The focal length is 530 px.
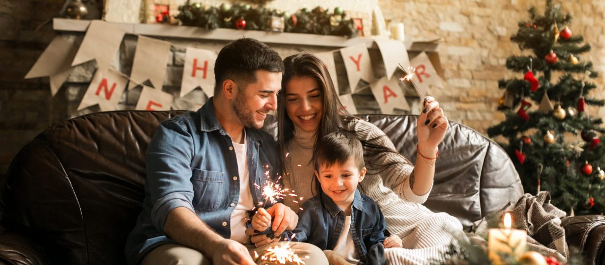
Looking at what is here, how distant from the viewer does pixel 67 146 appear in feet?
6.51

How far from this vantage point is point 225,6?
3662 mm

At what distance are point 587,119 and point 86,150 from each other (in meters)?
3.29

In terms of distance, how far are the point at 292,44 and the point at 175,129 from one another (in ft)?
7.14

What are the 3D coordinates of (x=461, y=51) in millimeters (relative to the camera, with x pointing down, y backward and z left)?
(-727, -4766, -1419)

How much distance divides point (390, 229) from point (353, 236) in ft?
0.71

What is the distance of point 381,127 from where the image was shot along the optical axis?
8.18 feet

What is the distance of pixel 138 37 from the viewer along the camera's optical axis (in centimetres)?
349

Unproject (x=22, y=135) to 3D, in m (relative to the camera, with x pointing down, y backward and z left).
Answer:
(0.02, -3.88, 2.04)

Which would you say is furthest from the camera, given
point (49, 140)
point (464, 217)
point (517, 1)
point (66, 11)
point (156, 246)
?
point (517, 1)

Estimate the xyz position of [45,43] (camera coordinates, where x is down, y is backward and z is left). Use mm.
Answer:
(-646, -3877, 1867)

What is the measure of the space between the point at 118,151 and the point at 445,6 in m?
3.54

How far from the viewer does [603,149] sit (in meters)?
3.60

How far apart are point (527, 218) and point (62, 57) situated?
2.86 m

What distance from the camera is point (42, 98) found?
3.90 meters

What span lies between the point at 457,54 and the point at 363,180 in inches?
119

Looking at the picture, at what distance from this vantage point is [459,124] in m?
2.62

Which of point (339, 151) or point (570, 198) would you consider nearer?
point (339, 151)

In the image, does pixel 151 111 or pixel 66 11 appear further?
pixel 66 11

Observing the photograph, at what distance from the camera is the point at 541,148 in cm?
363

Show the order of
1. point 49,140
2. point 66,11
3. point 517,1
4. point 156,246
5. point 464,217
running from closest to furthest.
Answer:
point 156,246 → point 49,140 → point 464,217 → point 66,11 → point 517,1

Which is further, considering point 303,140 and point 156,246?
point 303,140

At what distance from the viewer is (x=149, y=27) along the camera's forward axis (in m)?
3.52
